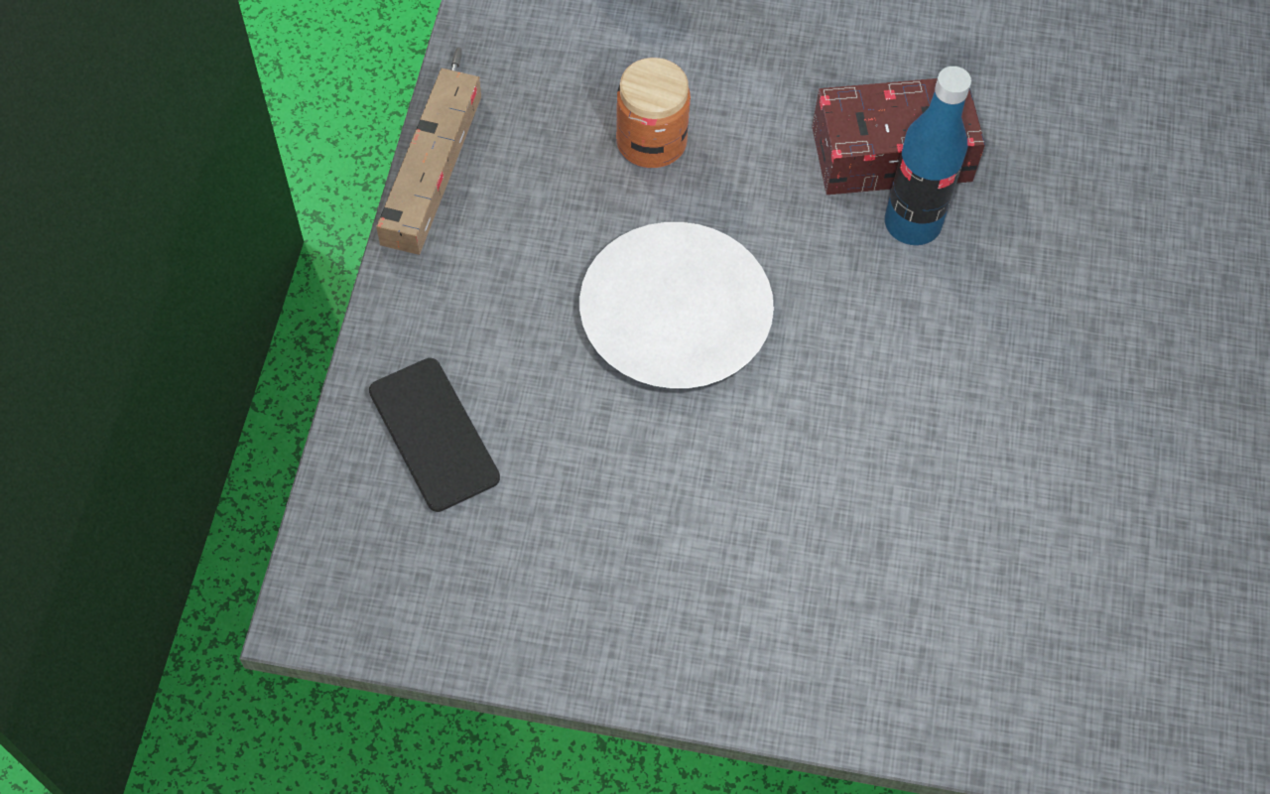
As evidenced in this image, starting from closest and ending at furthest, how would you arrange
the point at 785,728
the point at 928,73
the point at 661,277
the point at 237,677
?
1. the point at 785,728
2. the point at 661,277
3. the point at 928,73
4. the point at 237,677

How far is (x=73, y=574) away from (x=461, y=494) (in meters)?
0.680

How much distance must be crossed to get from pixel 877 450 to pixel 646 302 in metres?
0.273

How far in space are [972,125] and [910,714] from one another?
60.8cm

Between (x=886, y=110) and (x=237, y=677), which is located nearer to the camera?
(x=886, y=110)

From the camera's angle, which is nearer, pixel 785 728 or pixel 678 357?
pixel 785 728

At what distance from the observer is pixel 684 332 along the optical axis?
5.585 feet

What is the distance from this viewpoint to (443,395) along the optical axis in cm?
165.9

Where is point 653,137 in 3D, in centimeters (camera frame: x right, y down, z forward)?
(1.9, -26.3, 174.6)

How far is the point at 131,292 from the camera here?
6.819 ft

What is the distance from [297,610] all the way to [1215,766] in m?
0.828

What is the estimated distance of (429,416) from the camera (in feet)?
5.409

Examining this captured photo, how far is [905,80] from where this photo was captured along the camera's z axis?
1.860m

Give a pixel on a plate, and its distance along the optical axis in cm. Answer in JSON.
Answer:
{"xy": [676, 305], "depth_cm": 171.7}

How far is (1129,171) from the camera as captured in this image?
1.810 metres

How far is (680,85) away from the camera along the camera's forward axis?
68.00 inches

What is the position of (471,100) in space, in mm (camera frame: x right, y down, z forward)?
(-170, -309, 1799)

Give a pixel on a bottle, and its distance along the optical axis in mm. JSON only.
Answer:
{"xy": [930, 163], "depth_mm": 1638}

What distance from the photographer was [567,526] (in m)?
1.607
